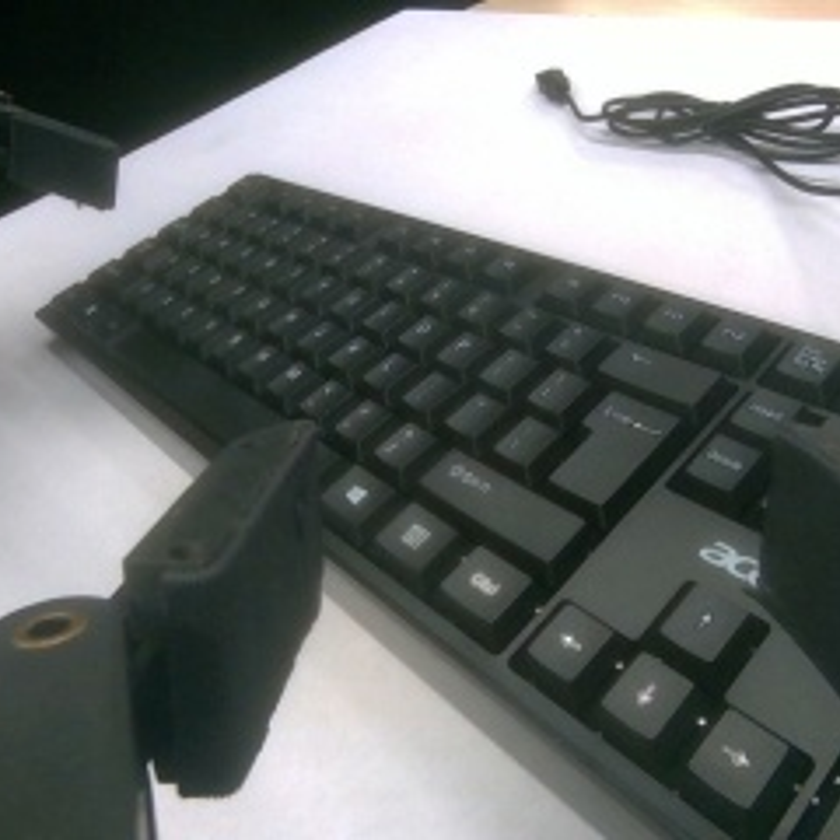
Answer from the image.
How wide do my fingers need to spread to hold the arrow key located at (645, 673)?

Roughly 0.015 metres

